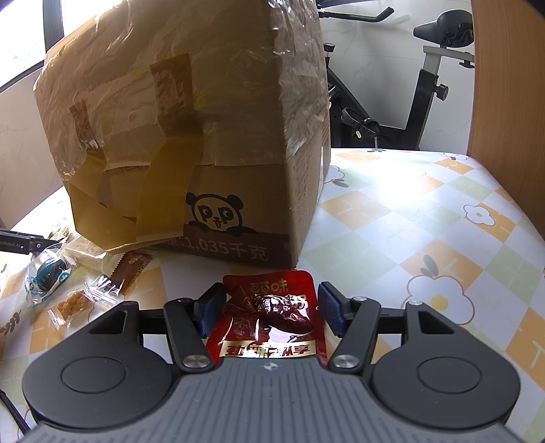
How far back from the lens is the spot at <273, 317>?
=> 0.128 m
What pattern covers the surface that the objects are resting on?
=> Checks with flowers
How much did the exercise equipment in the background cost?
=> The photo doesn't show its price, so I can't tell.
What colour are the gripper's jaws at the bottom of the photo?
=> Black
